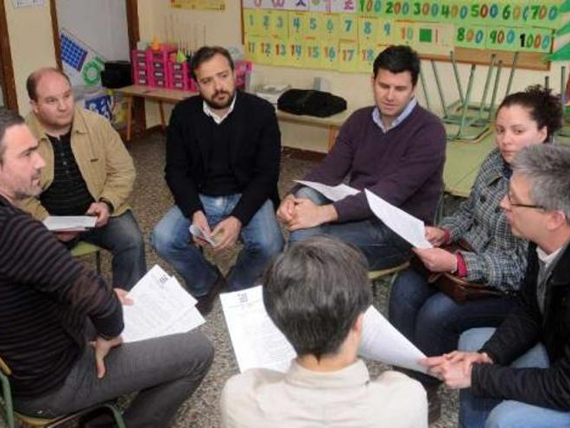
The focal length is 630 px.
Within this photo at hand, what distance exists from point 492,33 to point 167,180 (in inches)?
89.4

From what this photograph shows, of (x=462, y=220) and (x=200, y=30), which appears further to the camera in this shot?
(x=200, y=30)

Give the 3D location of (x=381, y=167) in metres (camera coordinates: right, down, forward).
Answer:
(0.40, -0.19, 2.59)

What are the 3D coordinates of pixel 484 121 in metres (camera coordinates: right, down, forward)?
(1.16, -0.54, 3.65)

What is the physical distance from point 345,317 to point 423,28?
3441 millimetres

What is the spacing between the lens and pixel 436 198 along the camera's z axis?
2541 mm

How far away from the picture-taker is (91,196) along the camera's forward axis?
2.70 meters

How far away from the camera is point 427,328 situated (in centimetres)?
213

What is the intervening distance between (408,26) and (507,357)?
2.91 meters

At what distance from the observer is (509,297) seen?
205 centimetres

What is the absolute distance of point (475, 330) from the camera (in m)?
2.02

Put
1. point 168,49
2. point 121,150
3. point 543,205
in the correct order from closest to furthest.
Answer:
point 543,205 < point 121,150 < point 168,49

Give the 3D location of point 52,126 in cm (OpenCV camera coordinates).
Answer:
(-96, -36, 257)

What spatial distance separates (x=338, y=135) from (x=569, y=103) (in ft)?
5.89

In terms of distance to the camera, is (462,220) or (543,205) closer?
(543,205)

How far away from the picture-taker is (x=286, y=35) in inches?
184

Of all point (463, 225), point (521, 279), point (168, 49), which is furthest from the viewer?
point (168, 49)

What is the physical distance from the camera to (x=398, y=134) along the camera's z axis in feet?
8.31

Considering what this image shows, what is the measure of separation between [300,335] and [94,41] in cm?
450

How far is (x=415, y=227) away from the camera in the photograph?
216cm

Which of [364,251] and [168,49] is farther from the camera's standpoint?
[168,49]

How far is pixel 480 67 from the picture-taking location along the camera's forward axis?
3988mm

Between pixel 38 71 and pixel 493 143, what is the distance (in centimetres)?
223
